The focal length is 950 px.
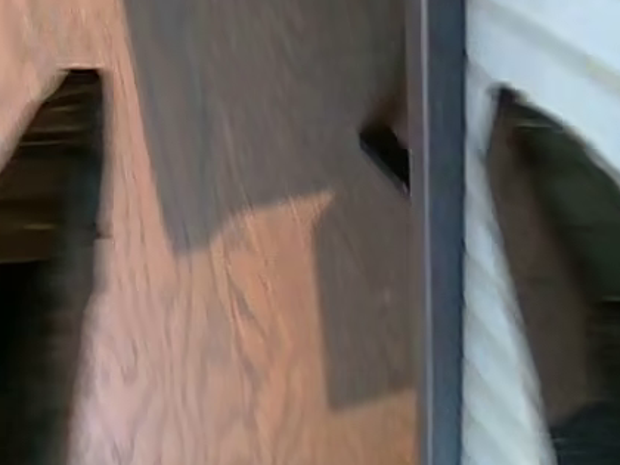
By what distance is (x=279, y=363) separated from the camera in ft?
2.189

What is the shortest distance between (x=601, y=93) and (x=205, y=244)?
0.311m

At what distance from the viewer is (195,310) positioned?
2.024 feet

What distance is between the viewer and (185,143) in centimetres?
55.0

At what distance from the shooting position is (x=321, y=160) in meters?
0.593

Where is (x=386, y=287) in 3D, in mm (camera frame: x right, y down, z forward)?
(50, 36, 668)

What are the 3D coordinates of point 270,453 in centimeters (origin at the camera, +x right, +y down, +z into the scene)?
(-3.1, 16.1, 70.8)

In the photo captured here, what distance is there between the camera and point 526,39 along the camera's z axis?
0.365 m

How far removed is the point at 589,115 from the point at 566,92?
13 mm

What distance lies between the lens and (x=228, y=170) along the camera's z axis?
0.572m

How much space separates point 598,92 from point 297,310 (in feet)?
1.137

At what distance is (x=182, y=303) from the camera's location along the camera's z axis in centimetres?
61.0

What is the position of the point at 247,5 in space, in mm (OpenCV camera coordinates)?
(-36, -127, 519)

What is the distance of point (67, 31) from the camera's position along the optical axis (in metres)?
0.488

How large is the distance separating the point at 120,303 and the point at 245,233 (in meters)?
0.090

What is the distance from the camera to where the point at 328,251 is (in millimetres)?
632
